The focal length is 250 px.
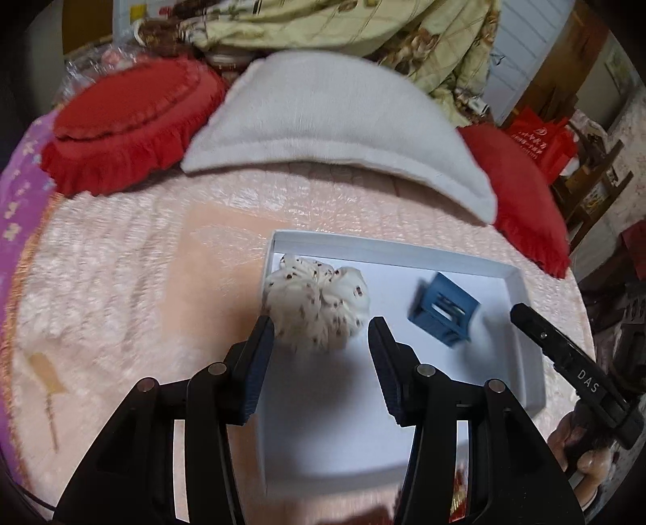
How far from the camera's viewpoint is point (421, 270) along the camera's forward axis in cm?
26.0

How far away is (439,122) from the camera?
0.884 feet

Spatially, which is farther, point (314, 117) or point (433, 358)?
point (314, 117)

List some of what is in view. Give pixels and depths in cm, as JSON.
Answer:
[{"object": "fuzzy peach-pink bedspread", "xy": [121, 283], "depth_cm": 17.5}, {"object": "cream fabric scrunchie", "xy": [319, 307], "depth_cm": 17.2}]

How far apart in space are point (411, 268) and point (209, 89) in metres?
0.336

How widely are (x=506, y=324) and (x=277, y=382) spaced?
29.6cm

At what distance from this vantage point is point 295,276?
0.182 m

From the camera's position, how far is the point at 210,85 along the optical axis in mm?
246

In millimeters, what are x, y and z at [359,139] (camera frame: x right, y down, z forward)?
(43, -136, 245)

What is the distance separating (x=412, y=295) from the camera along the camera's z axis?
24.2cm

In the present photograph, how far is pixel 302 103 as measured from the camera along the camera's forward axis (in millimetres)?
234

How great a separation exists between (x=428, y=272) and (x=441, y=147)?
0.157 meters

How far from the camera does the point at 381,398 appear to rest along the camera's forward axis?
0.185 m

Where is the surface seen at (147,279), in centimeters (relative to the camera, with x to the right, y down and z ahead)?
(-15.4, 1.4, 18.4)

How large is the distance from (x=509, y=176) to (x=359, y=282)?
410 mm

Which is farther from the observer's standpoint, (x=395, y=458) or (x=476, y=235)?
(x=476, y=235)

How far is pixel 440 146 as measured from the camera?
0.847ft
